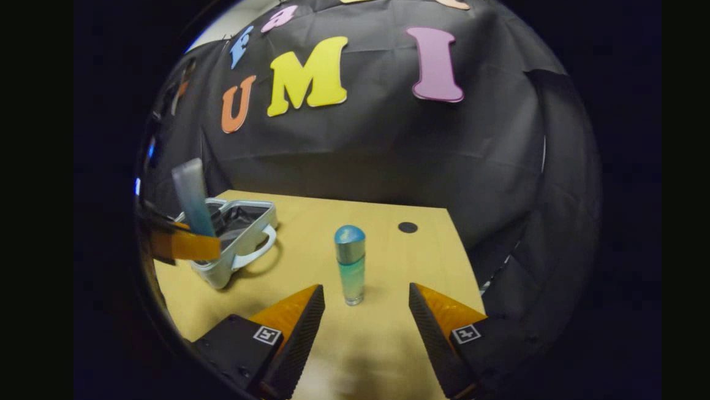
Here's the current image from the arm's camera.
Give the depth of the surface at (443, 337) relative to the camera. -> ~6.8 cm.
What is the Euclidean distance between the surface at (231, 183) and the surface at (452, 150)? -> ~93.6 cm.
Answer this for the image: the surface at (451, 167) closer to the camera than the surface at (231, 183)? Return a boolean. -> True
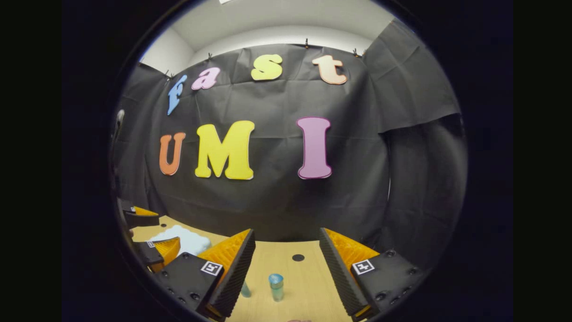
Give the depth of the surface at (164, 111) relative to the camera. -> ~72.0 cm.
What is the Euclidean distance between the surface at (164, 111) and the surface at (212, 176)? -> ~62.5 cm.
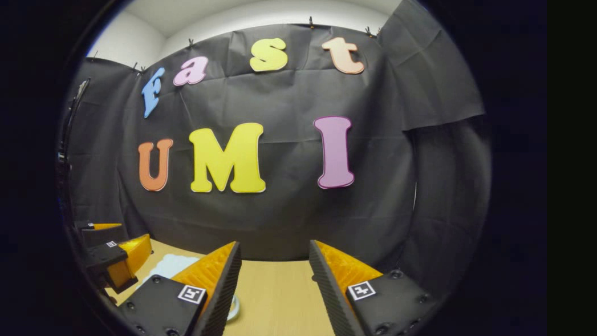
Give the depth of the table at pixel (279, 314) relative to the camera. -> ~40.8 cm.
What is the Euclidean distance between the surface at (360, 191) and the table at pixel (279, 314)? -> ~63.0 cm.
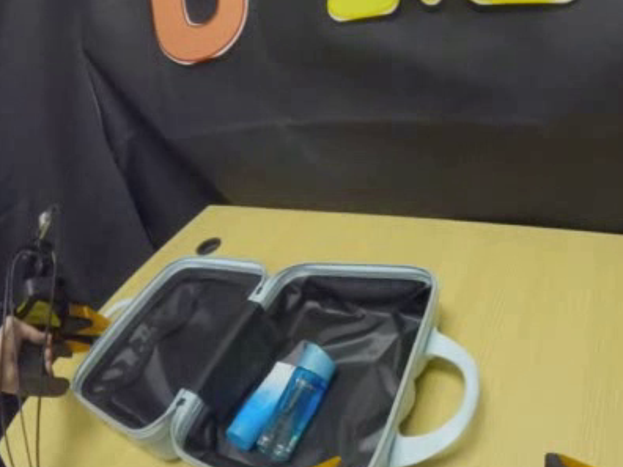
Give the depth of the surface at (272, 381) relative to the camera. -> ~50.8 cm.
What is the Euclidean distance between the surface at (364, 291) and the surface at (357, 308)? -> ~2.7 cm.
